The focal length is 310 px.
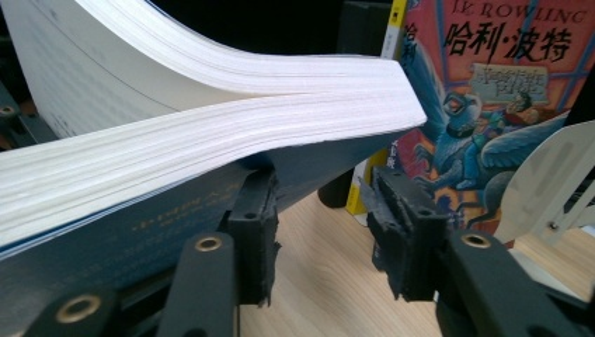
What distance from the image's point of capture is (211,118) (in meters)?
0.088

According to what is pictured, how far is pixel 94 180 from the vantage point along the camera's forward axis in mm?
70

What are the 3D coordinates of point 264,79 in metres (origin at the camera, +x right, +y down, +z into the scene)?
(-0.011, -0.029, 0.100)

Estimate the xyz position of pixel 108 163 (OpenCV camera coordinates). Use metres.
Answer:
(-0.045, -0.001, 0.072)

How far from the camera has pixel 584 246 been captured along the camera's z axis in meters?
0.342

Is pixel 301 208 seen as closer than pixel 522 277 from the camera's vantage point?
No

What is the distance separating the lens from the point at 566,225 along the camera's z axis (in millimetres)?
294

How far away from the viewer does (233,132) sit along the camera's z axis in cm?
8.8

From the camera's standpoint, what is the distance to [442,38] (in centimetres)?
22.6

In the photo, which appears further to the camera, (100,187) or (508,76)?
(508,76)

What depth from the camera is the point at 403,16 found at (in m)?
0.227

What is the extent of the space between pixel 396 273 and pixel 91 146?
0.280 ft

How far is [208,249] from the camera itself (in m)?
0.066

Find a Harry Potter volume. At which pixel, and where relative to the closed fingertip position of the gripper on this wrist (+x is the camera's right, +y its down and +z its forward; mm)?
(484, 106), offset (152, -60, 148)

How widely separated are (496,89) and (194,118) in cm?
26.5

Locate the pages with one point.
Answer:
[211,141]

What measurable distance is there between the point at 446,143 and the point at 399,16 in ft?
0.368

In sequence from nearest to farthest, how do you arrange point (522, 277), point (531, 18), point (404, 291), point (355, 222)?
1. point (522, 277)
2. point (404, 291)
3. point (531, 18)
4. point (355, 222)

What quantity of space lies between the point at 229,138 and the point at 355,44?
0.218 m
